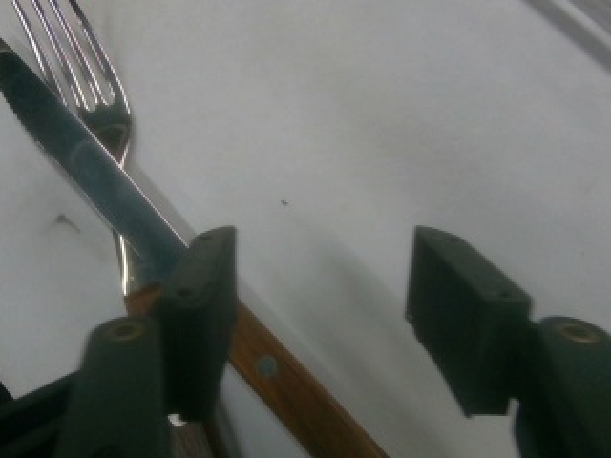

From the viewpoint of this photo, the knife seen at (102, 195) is 0.133 metres away.
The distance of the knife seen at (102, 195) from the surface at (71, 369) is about 0.056 metres.
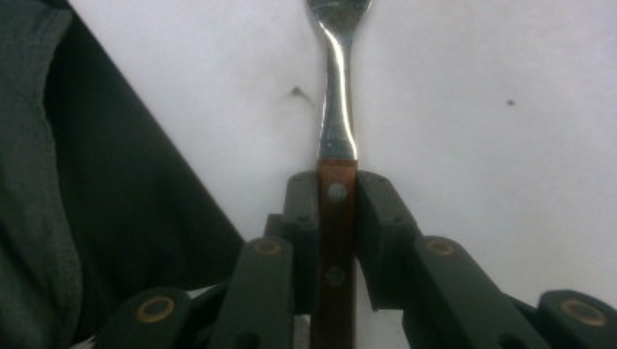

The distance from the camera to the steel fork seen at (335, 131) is 0.094 metres.
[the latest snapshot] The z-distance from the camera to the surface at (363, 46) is 0.110 metres.
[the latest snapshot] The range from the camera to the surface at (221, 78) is 0.111 metres.
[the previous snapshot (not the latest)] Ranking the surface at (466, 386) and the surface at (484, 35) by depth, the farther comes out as the surface at (484, 35).
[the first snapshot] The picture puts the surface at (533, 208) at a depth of 0.143 metres.
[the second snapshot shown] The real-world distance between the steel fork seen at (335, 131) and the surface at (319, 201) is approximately 0.021 metres.
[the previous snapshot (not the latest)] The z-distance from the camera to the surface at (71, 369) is 0.128 metres.
